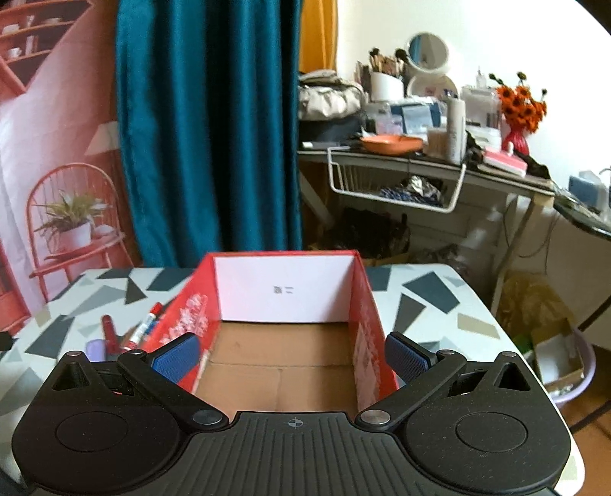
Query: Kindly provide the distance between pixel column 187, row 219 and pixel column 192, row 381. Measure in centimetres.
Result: 39.9 cm.
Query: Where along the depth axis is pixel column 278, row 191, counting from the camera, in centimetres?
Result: 71.9 cm.
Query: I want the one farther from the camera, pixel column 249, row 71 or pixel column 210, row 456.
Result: Pixel column 249, row 71.
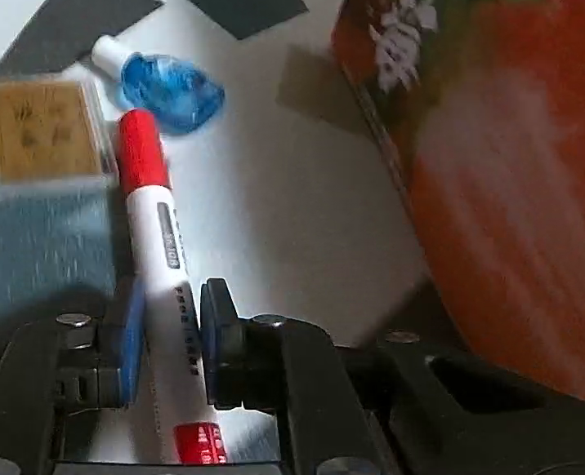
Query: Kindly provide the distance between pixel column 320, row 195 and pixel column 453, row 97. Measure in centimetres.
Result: 6.2 cm.
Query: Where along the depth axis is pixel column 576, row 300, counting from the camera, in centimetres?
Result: 15.5 cm.
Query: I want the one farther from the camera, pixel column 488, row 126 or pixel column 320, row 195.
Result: Pixel column 320, row 195.
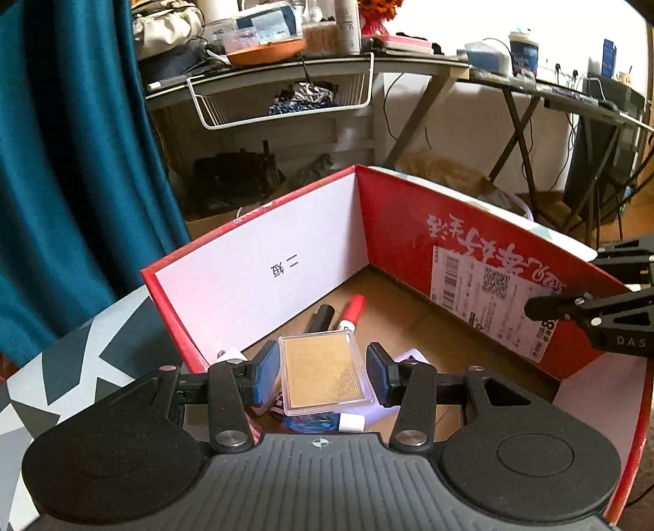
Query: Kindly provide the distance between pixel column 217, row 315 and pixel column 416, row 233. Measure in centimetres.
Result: 19.3 cm.
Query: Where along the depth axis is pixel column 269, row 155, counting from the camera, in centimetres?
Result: 95.6 cm.
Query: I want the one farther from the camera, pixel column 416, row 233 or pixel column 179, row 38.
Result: Pixel column 179, row 38.
